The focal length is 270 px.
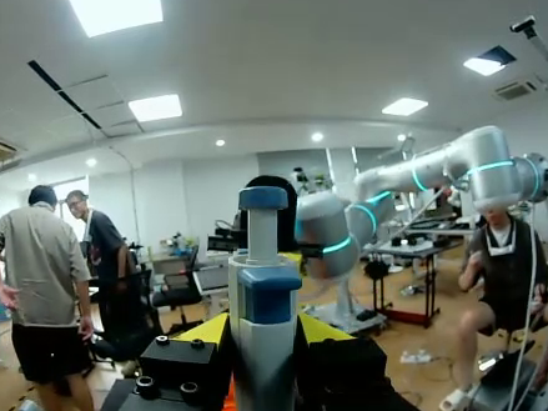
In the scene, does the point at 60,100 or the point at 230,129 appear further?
the point at 230,129

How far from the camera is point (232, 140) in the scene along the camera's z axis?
4.461 metres

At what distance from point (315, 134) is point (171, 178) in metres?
2.886

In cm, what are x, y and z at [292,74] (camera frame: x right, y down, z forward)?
(22.0, -146.0, 269.5)

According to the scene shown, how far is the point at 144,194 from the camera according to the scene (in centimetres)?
479.8

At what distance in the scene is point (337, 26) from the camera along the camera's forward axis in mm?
1872

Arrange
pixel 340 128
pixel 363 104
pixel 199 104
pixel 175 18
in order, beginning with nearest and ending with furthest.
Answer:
pixel 175 18 < pixel 199 104 < pixel 363 104 < pixel 340 128

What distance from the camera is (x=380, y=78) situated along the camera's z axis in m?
2.867

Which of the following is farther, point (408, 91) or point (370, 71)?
point (408, 91)

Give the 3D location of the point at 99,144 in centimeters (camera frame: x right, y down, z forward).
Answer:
(-258.1, -94.5, 325.4)

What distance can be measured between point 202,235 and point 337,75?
365.2 cm

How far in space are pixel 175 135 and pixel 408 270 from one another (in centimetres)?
428.5

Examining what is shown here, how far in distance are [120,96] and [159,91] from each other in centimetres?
44.0

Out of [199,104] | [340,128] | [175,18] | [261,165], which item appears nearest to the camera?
[175,18]

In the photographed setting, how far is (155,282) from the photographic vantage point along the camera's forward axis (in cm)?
353.6

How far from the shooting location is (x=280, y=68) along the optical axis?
99.70 inches

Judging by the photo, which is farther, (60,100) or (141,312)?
(60,100)

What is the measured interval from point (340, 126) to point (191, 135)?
252.9 centimetres

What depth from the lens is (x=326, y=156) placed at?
5.508 m

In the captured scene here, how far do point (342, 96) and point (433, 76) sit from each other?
1.346m

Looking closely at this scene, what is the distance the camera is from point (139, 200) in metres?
4.765

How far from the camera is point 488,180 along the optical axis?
1.389 ft

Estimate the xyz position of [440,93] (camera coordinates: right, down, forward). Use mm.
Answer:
(2539, -1729, 3203)
